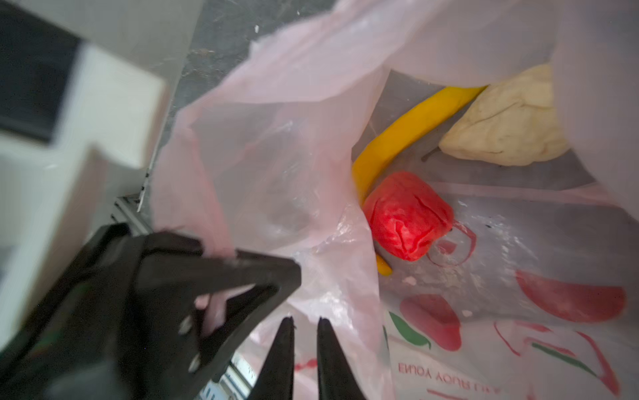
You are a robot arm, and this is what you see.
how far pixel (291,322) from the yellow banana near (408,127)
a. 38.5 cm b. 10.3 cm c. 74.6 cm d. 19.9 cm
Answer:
d
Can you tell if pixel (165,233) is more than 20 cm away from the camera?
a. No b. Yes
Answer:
a
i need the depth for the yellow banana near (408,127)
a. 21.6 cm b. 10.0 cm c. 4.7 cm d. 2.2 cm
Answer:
a
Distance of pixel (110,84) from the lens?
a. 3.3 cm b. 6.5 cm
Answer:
b
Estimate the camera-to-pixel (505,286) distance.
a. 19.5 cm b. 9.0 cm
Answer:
a
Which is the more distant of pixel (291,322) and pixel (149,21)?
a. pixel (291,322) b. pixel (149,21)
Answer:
b
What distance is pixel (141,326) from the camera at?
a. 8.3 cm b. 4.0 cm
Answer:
a
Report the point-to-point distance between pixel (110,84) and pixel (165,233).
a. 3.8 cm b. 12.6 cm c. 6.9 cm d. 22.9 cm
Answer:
c
